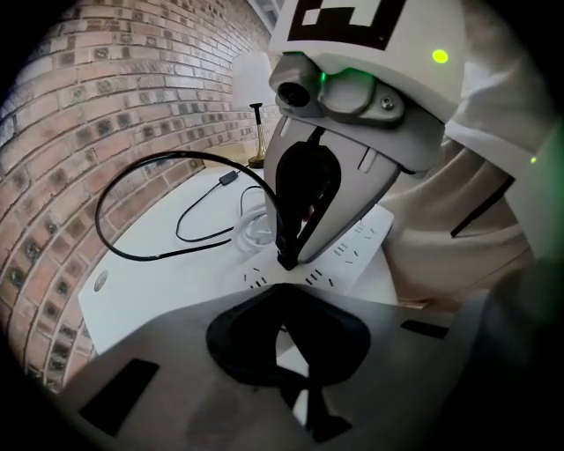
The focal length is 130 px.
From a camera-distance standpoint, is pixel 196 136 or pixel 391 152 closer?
pixel 391 152

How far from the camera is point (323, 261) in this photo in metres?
0.13

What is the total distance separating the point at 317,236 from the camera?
0.344 ft

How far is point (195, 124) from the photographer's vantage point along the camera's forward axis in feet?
1.49

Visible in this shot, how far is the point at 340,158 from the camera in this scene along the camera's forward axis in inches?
3.45

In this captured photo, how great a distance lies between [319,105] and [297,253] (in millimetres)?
120

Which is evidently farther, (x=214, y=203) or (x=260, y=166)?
(x=260, y=166)

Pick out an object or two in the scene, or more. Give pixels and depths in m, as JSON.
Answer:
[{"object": "strip", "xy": [358, 248], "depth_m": 0.132}, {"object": "plug", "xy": [287, 261], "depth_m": 0.119}]

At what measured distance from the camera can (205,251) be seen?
187 millimetres

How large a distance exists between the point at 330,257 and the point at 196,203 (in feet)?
1.08

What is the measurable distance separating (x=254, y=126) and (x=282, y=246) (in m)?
1.27

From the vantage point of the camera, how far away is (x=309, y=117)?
0.306ft

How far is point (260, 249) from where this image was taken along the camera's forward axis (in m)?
0.15

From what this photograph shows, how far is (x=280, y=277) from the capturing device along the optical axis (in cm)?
12.0

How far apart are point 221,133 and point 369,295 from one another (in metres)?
0.90

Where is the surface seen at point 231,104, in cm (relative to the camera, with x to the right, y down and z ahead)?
(-33.1, -75.4, 66.3)

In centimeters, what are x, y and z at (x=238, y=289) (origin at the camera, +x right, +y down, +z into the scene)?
(-4.2, 6.5, 11.5)
